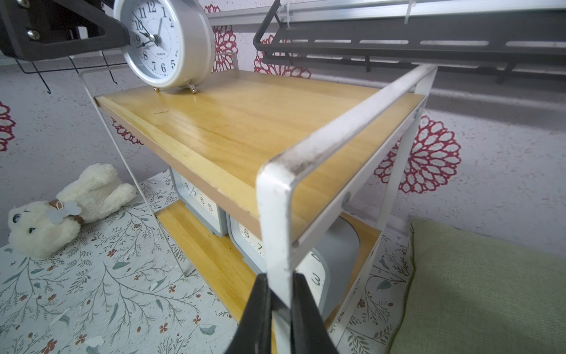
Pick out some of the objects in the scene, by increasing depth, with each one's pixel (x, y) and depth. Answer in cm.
1. white round alarm clock: [172, 44], 19.5 cm
2. green pillow: [468, 292], 25.0 cm
3. gray square clock: [214, 218], 27.7 cm

